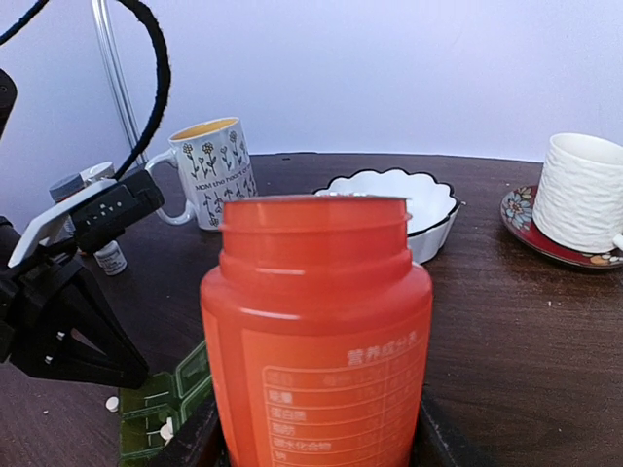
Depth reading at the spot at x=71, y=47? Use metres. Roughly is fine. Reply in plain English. 0.59 meters or so.
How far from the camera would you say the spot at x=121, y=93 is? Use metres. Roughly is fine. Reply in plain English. Close to 0.74 meters.
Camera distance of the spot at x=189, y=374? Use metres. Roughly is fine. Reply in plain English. Approximately 0.18 meters.
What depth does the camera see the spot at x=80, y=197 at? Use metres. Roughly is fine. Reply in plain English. About 0.14 meters.
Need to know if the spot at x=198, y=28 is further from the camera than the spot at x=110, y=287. yes
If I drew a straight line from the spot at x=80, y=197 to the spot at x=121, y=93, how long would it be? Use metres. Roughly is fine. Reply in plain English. Around 0.81 meters.
